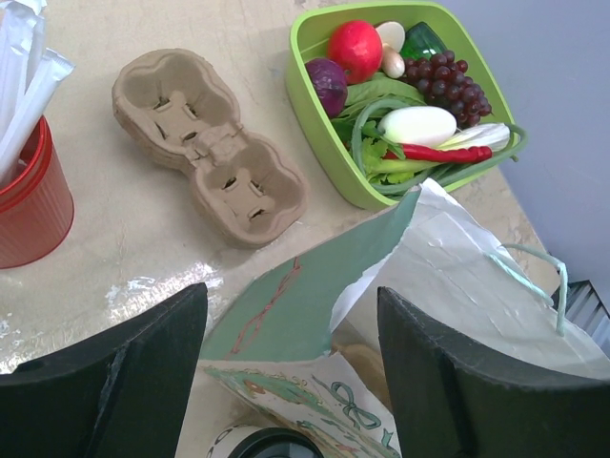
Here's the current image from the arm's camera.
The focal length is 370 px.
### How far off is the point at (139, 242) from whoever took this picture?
375 mm

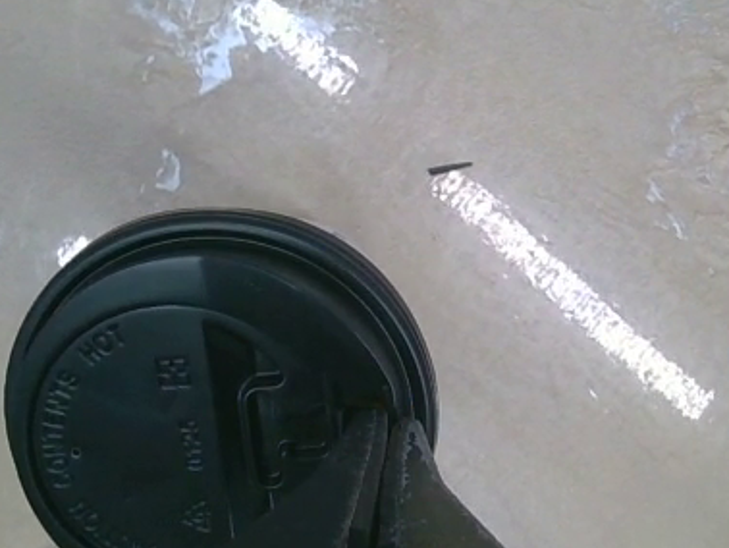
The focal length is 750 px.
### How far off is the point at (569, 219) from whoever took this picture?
292 mm

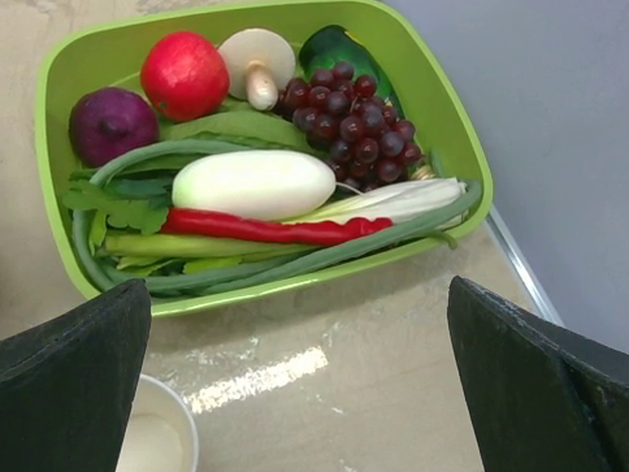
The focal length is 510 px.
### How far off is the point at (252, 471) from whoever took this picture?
389 mm

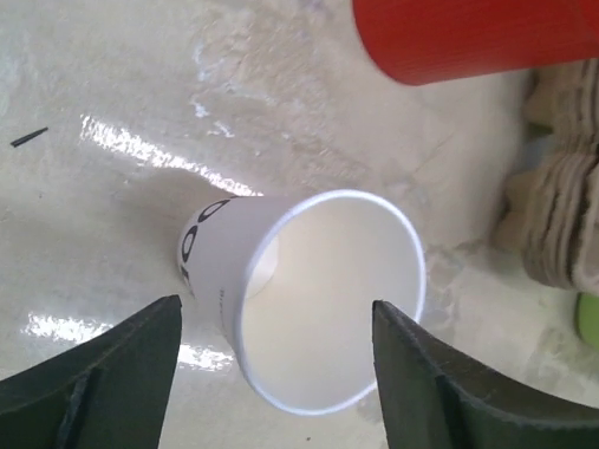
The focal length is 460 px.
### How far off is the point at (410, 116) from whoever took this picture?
326 mm

